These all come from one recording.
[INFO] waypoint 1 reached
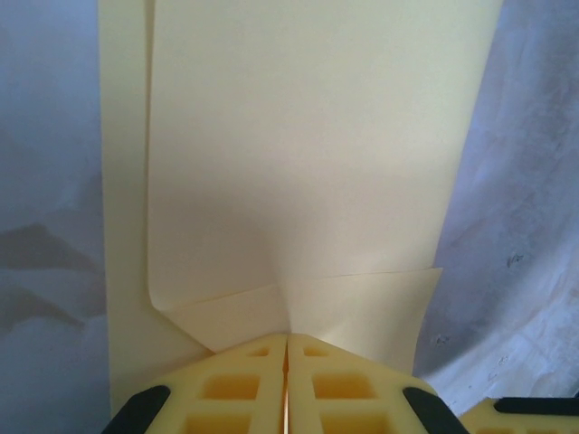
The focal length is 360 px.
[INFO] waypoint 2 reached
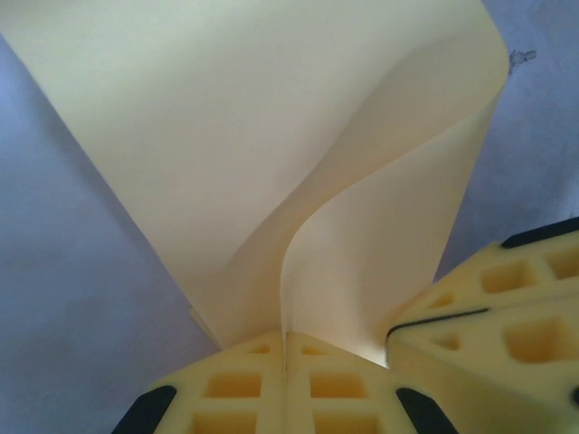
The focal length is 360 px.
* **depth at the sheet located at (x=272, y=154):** 8.1 cm
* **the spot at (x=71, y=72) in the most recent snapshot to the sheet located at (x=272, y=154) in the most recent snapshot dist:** 4.1 cm
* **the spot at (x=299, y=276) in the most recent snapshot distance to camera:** 8.8 cm
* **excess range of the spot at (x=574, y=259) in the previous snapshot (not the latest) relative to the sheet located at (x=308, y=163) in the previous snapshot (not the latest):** 12.8 cm
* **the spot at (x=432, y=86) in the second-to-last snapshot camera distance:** 9.4 cm
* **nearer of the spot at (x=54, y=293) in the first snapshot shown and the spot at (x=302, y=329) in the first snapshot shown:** the spot at (x=54, y=293) in the first snapshot shown
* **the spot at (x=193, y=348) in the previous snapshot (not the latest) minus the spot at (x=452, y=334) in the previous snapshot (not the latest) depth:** -7.0 cm
